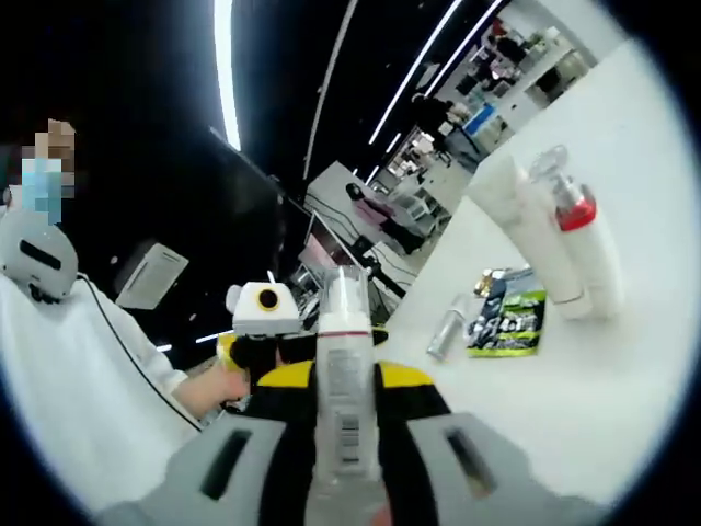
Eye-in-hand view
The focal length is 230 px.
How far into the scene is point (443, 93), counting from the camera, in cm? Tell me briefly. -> In this image, the depth of point (443, 93) is roughly 387.5 centimeters.
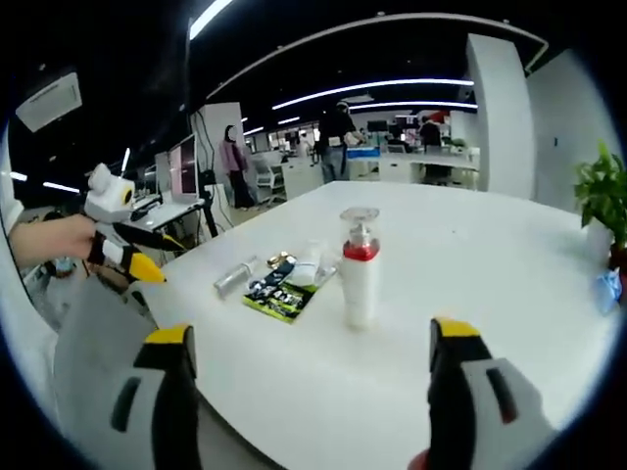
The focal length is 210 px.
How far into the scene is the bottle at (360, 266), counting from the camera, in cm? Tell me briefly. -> In this image, the depth of the bottle at (360, 266) is roughly 22.1 centimeters.
